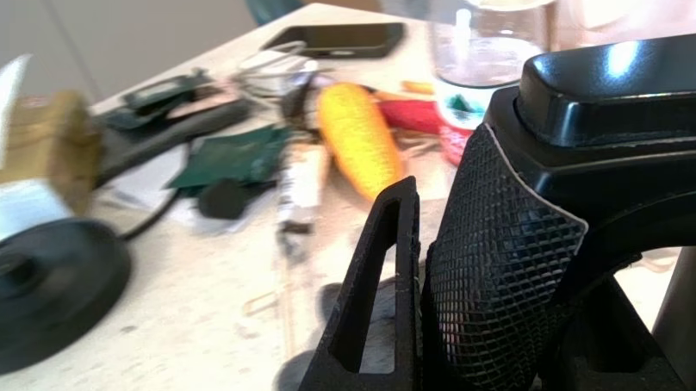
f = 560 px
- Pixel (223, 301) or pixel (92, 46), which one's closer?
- Should be pixel (223, 301).
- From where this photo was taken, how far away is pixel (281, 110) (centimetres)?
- Around 53.0 cm.
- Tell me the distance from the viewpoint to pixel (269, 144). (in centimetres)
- 48.5 cm or so.
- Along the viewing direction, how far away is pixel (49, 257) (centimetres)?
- The depth is 42.0 cm.
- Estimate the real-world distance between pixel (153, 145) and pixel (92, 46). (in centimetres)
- Just about 128.2 cm.
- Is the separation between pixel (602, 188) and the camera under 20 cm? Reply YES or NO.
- YES
